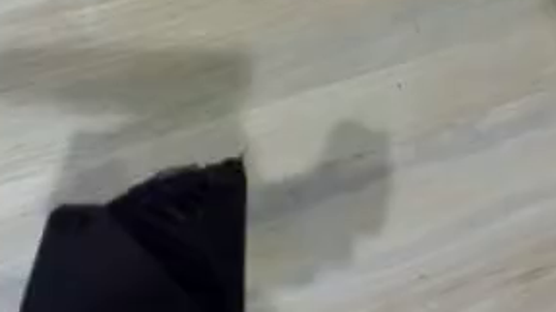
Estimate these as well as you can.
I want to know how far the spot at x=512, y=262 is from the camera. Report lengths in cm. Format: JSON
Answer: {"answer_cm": 47.2}
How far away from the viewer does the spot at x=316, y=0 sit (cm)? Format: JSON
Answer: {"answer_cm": 42.7}
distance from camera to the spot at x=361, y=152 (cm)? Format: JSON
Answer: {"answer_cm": 44.1}
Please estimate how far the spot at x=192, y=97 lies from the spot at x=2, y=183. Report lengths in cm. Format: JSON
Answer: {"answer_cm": 11.7}
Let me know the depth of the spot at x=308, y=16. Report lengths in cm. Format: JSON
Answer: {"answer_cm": 42.7}
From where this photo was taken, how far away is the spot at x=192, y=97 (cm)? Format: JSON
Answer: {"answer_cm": 41.2}
